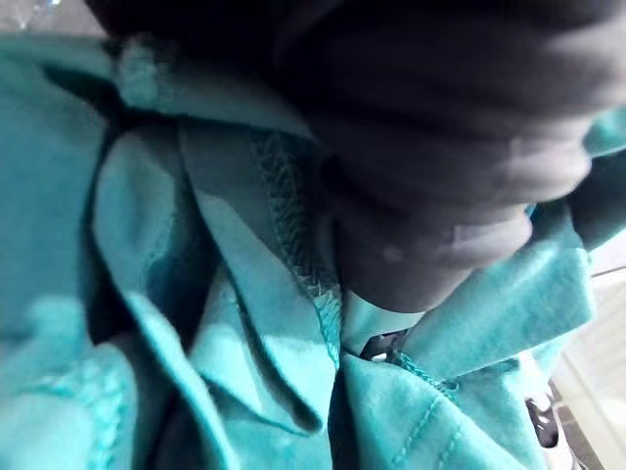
range to pixel (545,27) (cm) = 3.6
larger camera distance pixel (429,73) or pixel (486,318) = pixel (486,318)
camera range to pixel (339,319) (cm) = 7.5
camera range to pixel (268,317) (cm) = 6.3
pixel (268,317)–pixel (545,27) distance (cm) = 6.4
pixel (241,226) camera depth (cm) = 6.3
true distance pixel (241,226) to pixel (339,319) (cm) = 3.4
